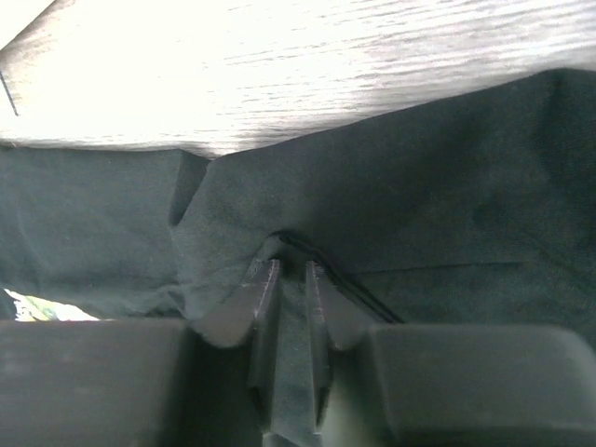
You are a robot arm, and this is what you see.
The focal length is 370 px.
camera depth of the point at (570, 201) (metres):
0.103
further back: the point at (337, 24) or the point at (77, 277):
point at (77, 277)
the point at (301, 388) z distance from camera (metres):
0.172
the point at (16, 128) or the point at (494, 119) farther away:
point at (16, 128)
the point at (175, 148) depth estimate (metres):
0.169
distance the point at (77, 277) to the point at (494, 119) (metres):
0.253
